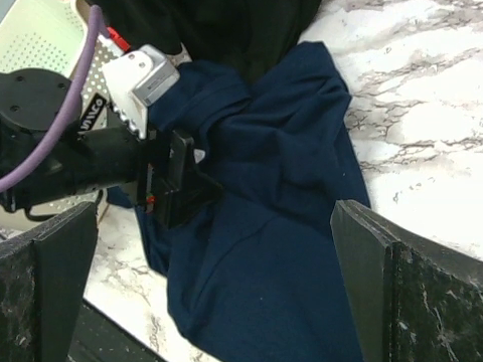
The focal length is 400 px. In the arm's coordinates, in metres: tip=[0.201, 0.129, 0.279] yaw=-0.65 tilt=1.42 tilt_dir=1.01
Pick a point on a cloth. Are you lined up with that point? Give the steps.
Cloth: at (259, 299)
Spot straight below the gripper: (378, 305)
Gap right in the image ~ -0.087 m
Gap up in the image ~ 0.005 m
Image right, in the arm's axes = (cos(yaw), sin(yaw)) = (cos(-0.65), sin(-0.65)) = (0.796, -0.605)
Image up, in the arm's axes = (-sin(yaw), cos(yaw)) = (0.605, 0.796)
Move = gap right * image right + gap up * image up = -0.087 * (0.796, -0.605) + 0.005 * (0.605, 0.796) = (-0.066, 0.057) m
Target = tip + move = (0.201, 0.129) + (-0.066, 0.057) = (0.135, 0.186) m
Length of the move = sqrt((-0.066)**2 + 0.057**2) = 0.087 m
Lined up (within 0.02 m)? 0.087 >= 0.02, so no
